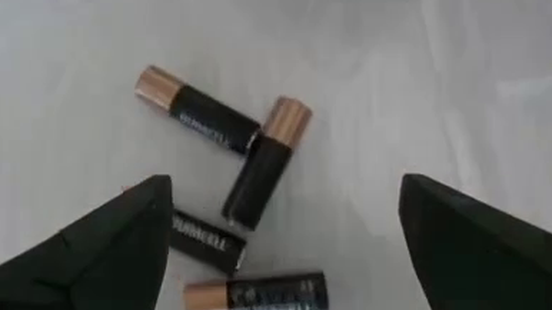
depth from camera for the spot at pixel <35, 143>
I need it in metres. Roughly 0.181 m
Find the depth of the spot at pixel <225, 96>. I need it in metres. Roughly 0.181 m
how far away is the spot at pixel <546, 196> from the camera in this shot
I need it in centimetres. Roughly 17.0 cm
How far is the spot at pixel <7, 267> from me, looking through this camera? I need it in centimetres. Roughly 6.3 cm
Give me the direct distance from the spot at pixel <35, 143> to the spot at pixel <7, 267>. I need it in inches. Roughly 5.3 in
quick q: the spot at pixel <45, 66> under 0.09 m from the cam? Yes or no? No
